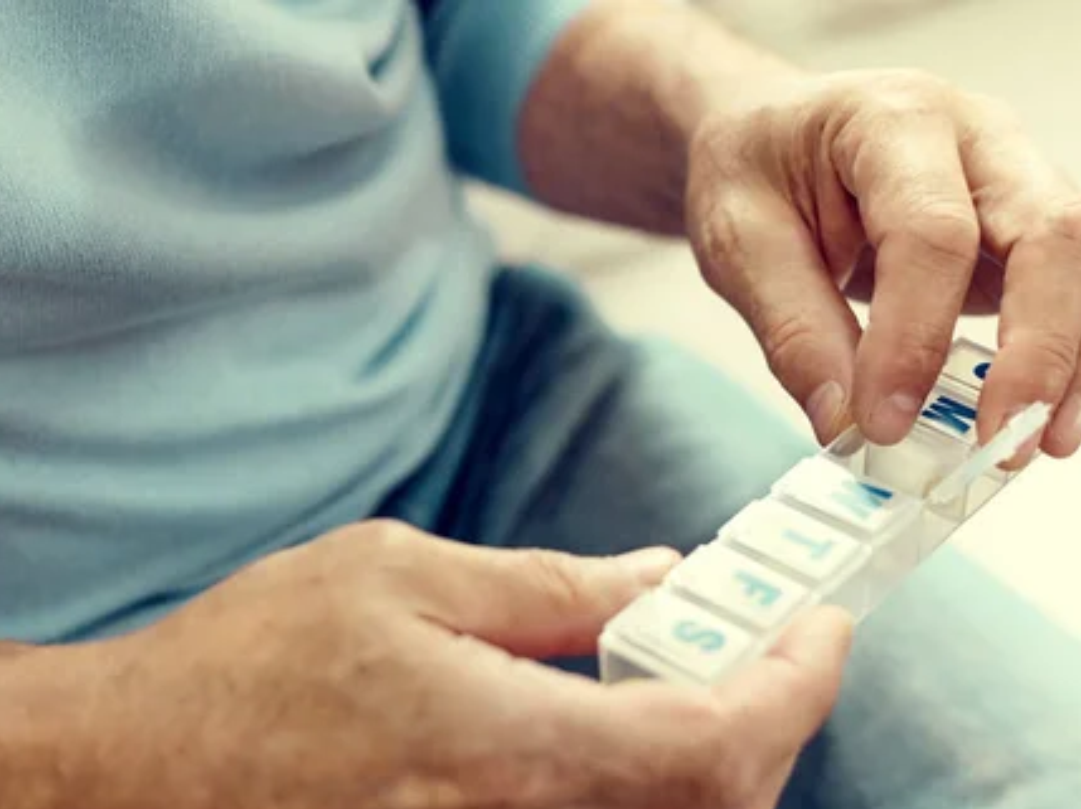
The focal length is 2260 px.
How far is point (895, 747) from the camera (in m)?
0.59
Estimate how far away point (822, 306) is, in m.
0.55
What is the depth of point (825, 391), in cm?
53.9
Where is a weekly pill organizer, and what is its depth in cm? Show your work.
Pixel: (822, 538)
Opposite edges: (606, 679), (1044, 407)
Size in the image = sqrt((1044 - 606)^2 + (679 - 407)^2) = 516 px
Actual size ≈ 11.5 cm
Distance = focal length * actual size / size in the image = 2260 * 11.5 / 516 = 50.4 cm
